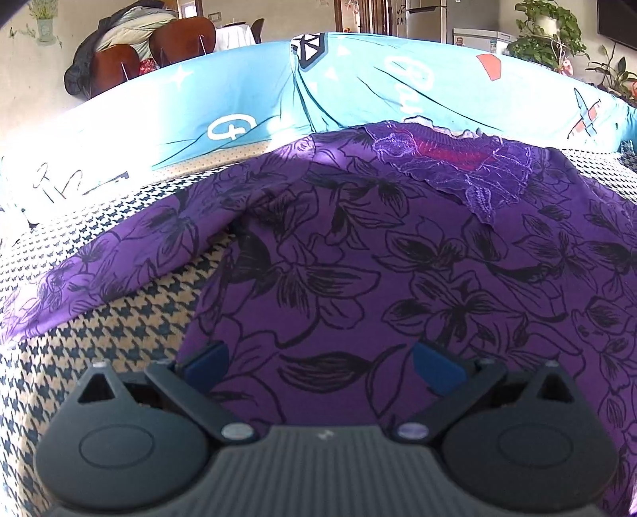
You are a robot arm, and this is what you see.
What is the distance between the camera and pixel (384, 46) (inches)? Around 14.0 in.
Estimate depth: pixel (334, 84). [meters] Around 0.374 m.
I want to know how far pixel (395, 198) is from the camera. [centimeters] The camera is 27.1 cm from pixel (395, 198).
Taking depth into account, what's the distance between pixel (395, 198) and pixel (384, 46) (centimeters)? 29.7 cm
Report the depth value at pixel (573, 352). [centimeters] Looks like 14.9 cm.
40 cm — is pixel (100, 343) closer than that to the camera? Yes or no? yes
